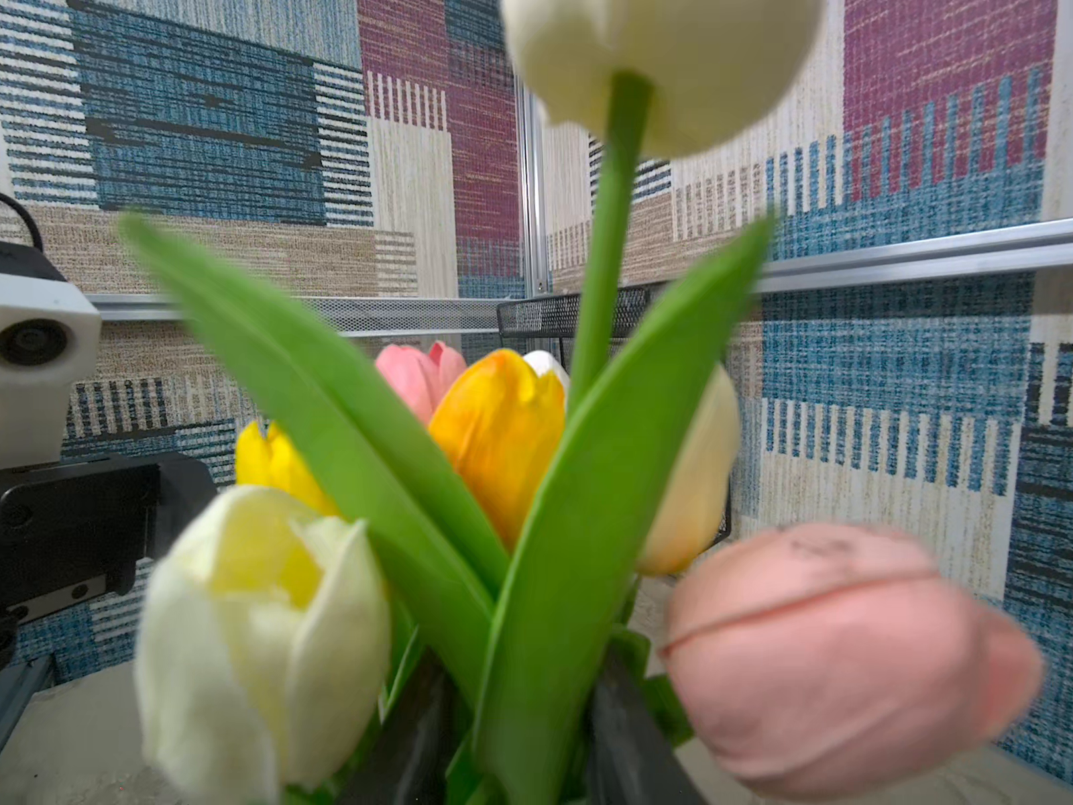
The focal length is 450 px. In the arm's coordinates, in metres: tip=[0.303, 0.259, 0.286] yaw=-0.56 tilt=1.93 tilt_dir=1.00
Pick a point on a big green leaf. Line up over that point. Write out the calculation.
Big green leaf: at (376, 462)
Going straight down, the gripper lands at: (514, 656)
Gap right in the image ~ -0.019 m
Gap up in the image ~ -0.018 m, after correcting for the viewing angle (in raw pixels, the point is above the landing spot)
Image right, in the arm's axes = (cos(yaw), sin(yaw)) = (cos(-0.56), sin(-0.56)) = (0.847, -0.531)
Image up, in the arm's axes = (-sin(yaw), cos(yaw)) = (0.531, 0.847)
Move = gap right * image right + gap up * image up = -0.019 * (0.847, -0.531) + (-0.018) * (0.531, 0.847) = (-0.026, -0.005) m
Target = tip + move = (0.303, 0.259) + (-0.026, -0.005) = (0.277, 0.254) m
Distance to move = sqrt((-0.026)**2 + (-0.005)**2) = 0.026 m
Lined up to begin with (within 0.02 m)? 0.026 >= 0.02, so no
